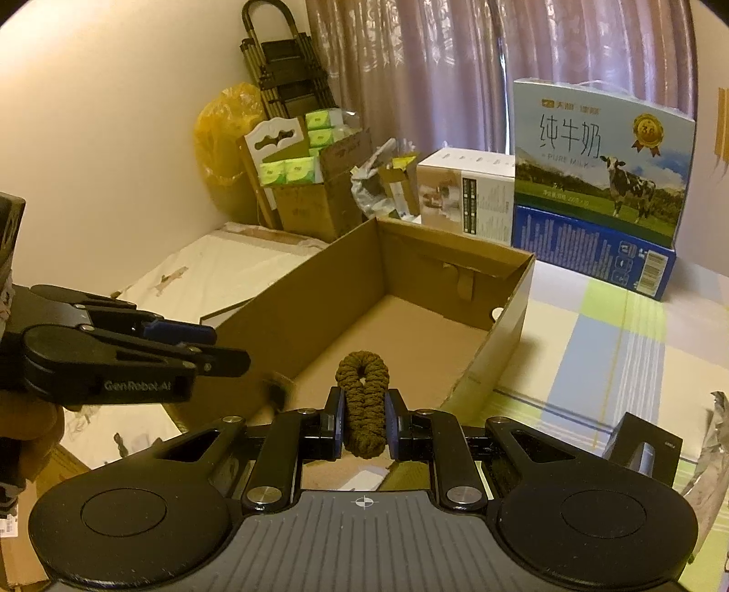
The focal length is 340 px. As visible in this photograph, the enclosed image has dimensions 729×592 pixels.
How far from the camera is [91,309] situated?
153mm

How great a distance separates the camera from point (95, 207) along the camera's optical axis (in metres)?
1.07

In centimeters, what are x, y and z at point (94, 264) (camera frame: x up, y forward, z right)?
(22.3, 115.7, -120.4)

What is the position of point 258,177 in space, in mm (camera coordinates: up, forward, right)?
(576, 1300, -443)

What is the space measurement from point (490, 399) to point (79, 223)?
1.60 m

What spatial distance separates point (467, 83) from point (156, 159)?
4.690 ft

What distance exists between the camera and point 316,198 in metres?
1.16

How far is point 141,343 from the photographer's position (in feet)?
0.44

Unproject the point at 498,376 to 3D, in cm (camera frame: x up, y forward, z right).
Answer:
(-6.7, 34.4, 14.4)

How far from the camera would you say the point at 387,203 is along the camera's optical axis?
1.15 metres

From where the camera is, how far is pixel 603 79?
0.84 meters

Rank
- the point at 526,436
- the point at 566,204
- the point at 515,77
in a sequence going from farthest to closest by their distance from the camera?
the point at 515,77 → the point at 566,204 → the point at 526,436

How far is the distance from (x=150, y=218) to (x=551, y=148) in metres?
1.55

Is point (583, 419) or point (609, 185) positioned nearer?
point (583, 419)

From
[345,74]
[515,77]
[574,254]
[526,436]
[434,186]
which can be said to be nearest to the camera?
[526,436]

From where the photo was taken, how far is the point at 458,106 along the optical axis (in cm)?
132.3

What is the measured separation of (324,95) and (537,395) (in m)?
1.94

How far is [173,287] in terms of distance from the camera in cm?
122.1

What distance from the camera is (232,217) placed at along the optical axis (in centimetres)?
159.5

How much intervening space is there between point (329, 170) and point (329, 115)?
0.36 m

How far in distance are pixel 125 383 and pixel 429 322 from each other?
15.03 inches

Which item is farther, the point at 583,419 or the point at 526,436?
the point at 583,419
